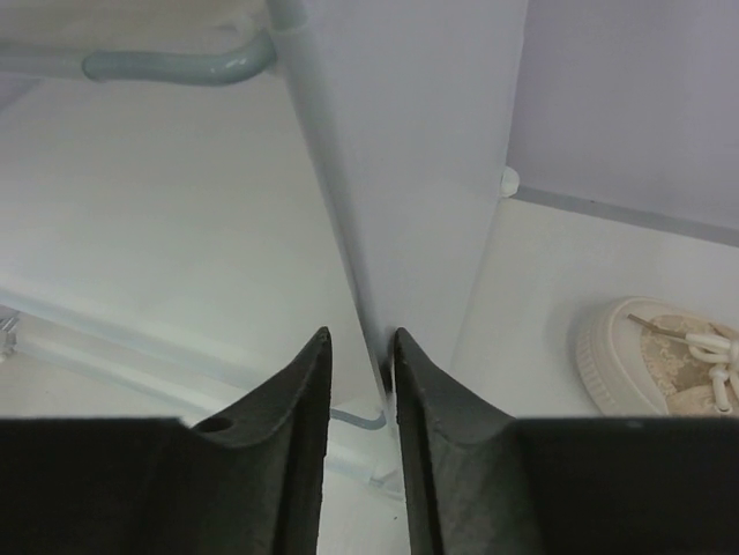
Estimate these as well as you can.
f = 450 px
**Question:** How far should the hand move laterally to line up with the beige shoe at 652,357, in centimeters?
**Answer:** right: 18.4 cm

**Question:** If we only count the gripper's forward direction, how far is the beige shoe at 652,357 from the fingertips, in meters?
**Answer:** 0.063 m

